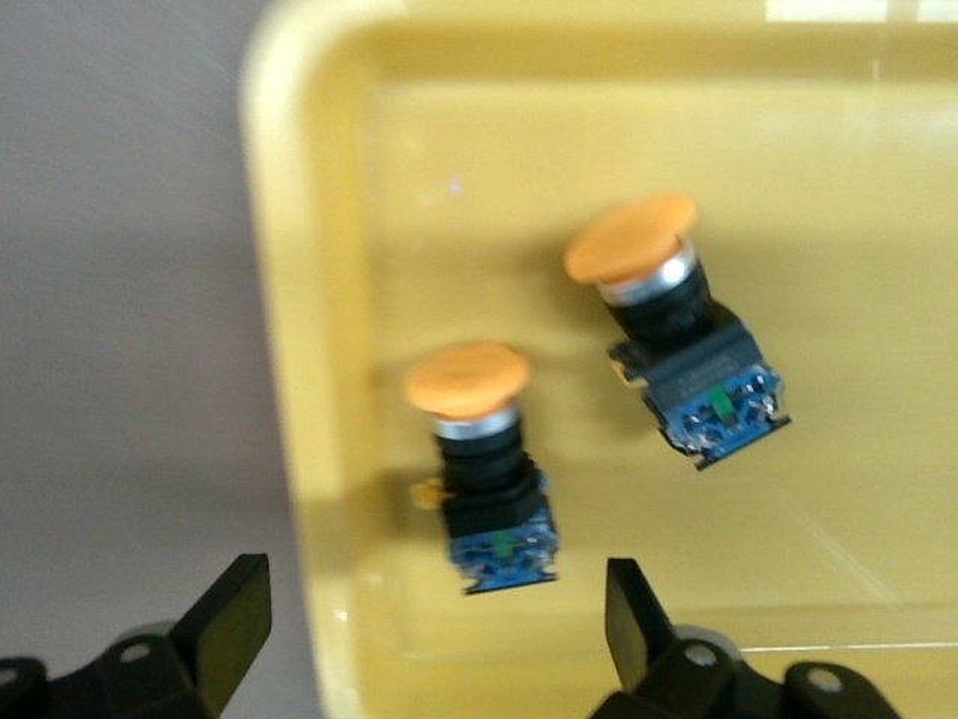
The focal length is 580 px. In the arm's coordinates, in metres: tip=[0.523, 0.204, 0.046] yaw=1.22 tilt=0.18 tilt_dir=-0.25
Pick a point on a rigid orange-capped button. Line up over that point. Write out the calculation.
Rigid orange-capped button: at (630, 243)
Going straight down, the gripper lands at: (446, 528)
Gap right in the image ≈ 0.054 m
Gap up in the image ≈ 0.089 m
Image right, in the arm's axes = (cos(yaw), sin(yaw)) = (cos(1.22), sin(1.22)) = (0.344, 0.939)
Image up, in the arm's axes = (-sin(yaw), cos(yaw)) = (-0.939, 0.344)
Move = gap right × image right + gap up × image up = 0.054 × (0.344, 0.939) + 0.089 × (-0.939, 0.344) = (-0.065, 0.081) m
Goal = tip + move = (0.523, 0.204) + (-0.065, 0.081) = (0.458, 0.285) m
Length of the move = √((-0.065)² + 0.081²) = 0.104 m
Lined up to begin with (within 0.02 m)? 0.104 ≥ 0.02, so no
